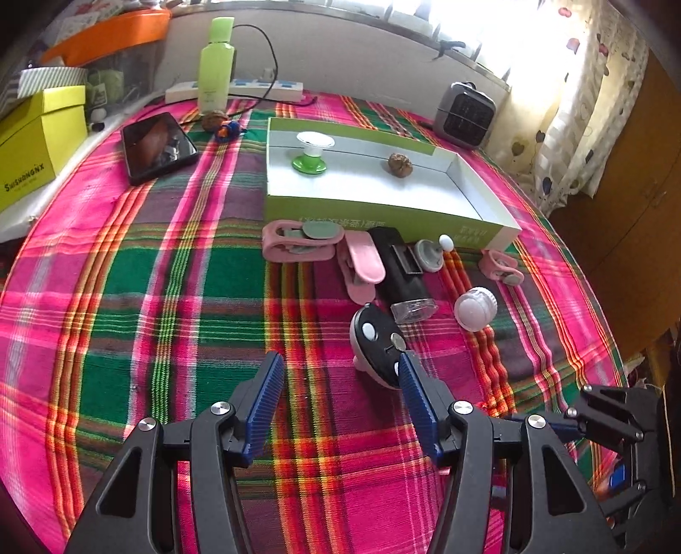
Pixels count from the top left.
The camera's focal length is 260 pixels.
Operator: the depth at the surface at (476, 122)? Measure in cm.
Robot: 39.1
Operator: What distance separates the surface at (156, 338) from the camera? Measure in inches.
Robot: 4.5
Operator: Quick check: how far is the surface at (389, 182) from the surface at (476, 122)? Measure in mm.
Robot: 342
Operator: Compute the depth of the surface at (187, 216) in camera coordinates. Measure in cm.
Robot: 16.5
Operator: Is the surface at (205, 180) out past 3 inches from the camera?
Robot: yes
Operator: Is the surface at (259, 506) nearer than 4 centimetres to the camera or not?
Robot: no
